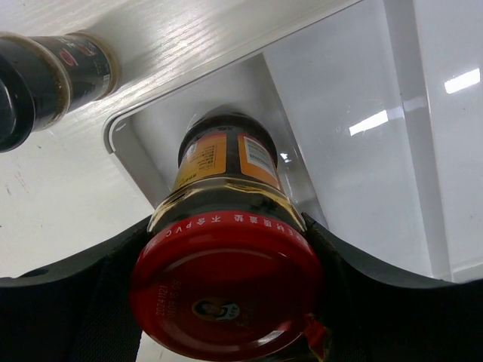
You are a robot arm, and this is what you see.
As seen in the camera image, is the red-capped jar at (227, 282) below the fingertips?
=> Yes.
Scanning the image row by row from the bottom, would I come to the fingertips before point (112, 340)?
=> No.
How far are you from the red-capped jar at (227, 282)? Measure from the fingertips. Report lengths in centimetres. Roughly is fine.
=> 6 centimetres in a straight line.
